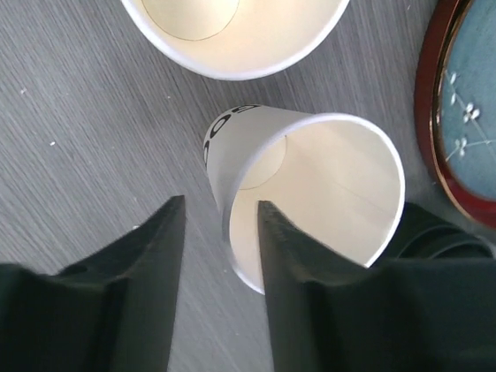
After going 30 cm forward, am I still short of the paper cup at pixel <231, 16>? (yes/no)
No.
